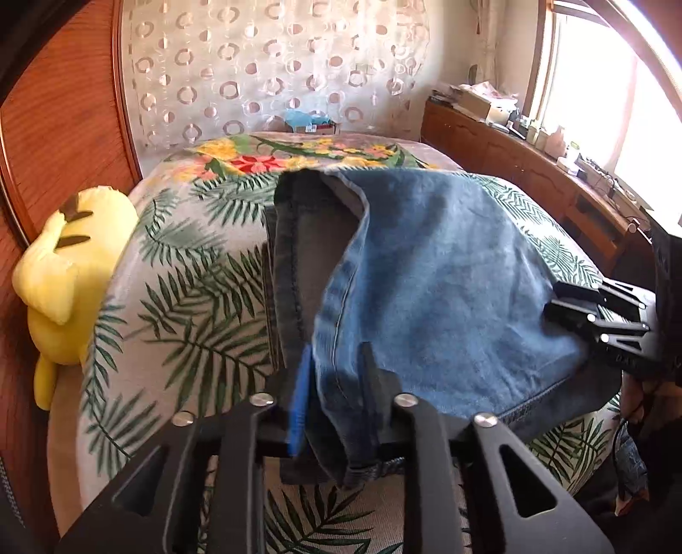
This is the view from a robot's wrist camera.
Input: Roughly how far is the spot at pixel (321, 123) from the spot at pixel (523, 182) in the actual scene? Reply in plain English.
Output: Straight line: 135.7cm.
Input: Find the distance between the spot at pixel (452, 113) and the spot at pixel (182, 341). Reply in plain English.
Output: That's roughly 206.8cm.
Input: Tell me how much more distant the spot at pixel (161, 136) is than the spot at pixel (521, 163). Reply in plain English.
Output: It's 29.1cm farther away.
